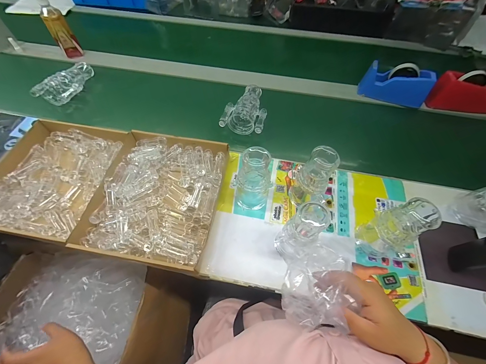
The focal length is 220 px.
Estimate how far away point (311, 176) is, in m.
0.465
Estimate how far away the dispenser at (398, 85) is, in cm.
74.0
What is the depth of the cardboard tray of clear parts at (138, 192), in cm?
53.9
